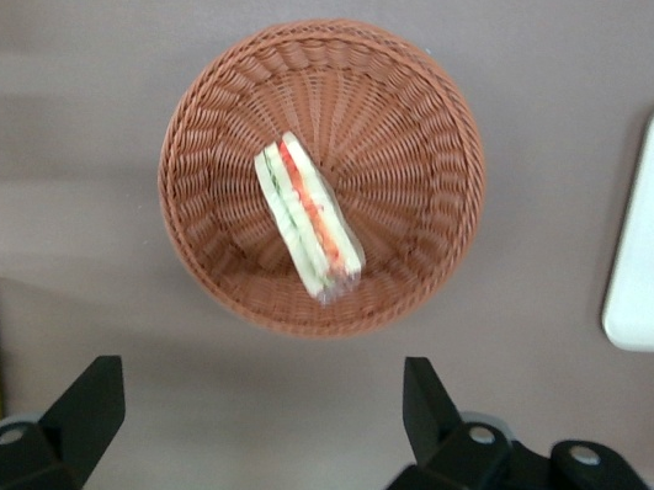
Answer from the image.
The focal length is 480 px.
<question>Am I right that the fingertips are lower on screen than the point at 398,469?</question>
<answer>No.</answer>
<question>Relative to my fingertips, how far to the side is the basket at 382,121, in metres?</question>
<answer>0.089 m to the right, roughly.</answer>
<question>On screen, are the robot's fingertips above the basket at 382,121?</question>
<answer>No.</answer>
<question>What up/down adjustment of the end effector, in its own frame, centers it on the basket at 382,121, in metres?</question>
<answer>It's 0.087 m up.</answer>
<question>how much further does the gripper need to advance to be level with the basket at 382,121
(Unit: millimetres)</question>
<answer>Something like 305 mm.</answer>
